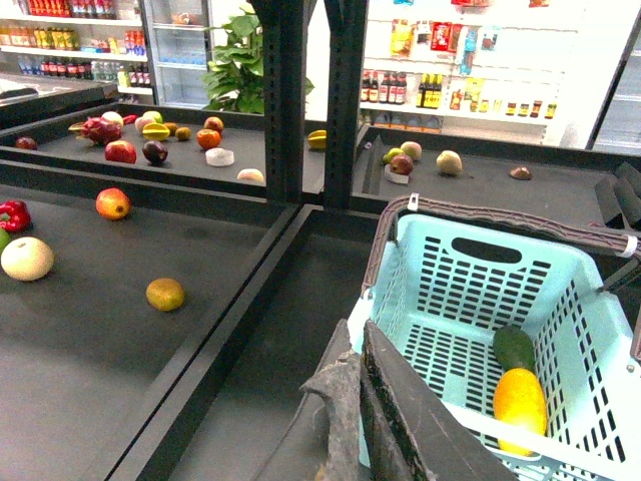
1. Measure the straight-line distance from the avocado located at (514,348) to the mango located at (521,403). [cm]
11.3 cm
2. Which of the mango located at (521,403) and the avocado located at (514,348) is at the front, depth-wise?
the mango
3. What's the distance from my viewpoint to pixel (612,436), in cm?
38.6 cm
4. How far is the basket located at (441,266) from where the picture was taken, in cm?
66.6 cm
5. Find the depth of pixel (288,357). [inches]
25.2 in
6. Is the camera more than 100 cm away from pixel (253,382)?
no
